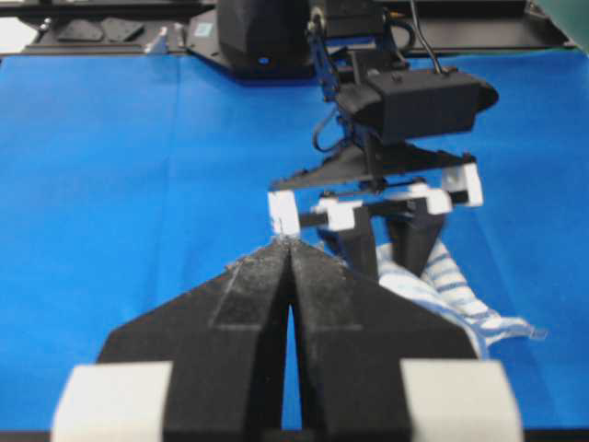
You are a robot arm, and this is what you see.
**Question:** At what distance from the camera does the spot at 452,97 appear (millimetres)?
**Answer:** 313 millimeters.

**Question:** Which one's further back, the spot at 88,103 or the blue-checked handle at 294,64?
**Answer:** Blue-checked handle not found.

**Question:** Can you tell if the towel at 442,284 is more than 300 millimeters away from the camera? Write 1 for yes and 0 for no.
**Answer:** 1

